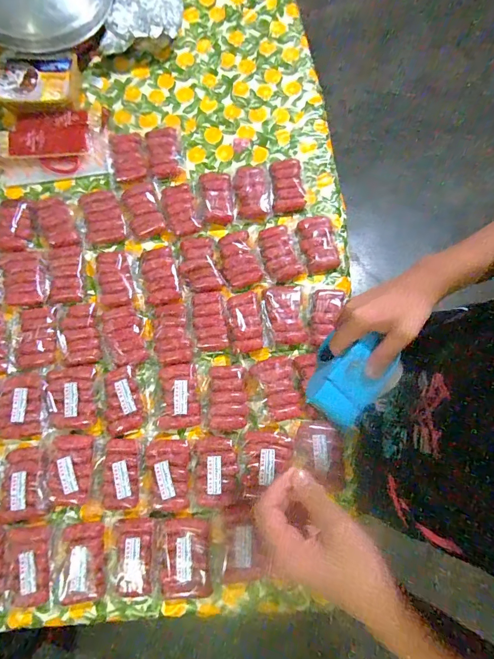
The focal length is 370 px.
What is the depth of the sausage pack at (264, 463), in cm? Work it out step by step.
Edges: (257, 430), (257, 495)
Actual size ≈ 13.1 cm
Size in pixels = 495 - 430 = 65 px
Depth = focal length * actual size / size in pixels = 370 * 13.1 / 65 = 74.6 cm
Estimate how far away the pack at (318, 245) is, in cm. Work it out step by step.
Edges: (310, 217), (325, 274)
Actual size ≈ 13.6 cm
Size in pixels = sqrt((325 - 310)^2 + (274 - 217)^2) = 59 px
Depth = focal length * actual size / size in pixels = 370 * 13.6 / 59 = 85.3 cm
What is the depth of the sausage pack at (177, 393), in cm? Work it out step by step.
Edges: (178, 364), (178, 430)
Actual size ≈ 13.7 cm
Size in pixels = 430 - 364 = 66 px
Depth = focal length * actual size / size in pixels = 370 * 13.7 / 66 = 76.8 cm
